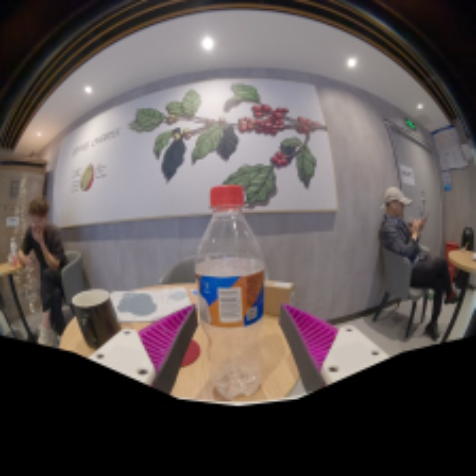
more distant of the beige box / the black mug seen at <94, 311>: beige box
